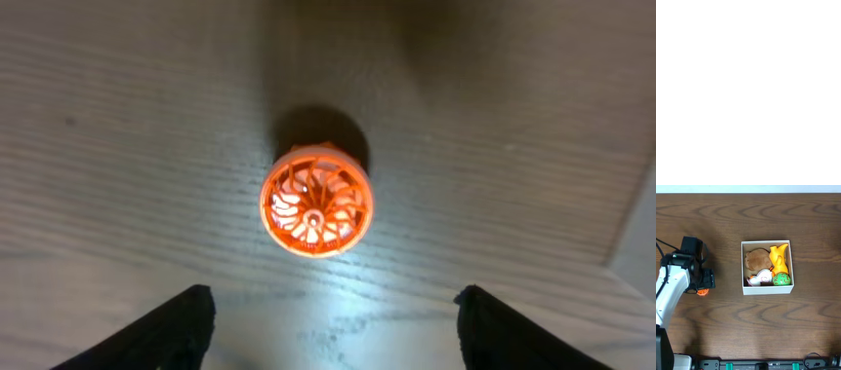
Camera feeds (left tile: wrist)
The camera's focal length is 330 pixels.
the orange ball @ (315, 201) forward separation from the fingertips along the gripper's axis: 0.05 m
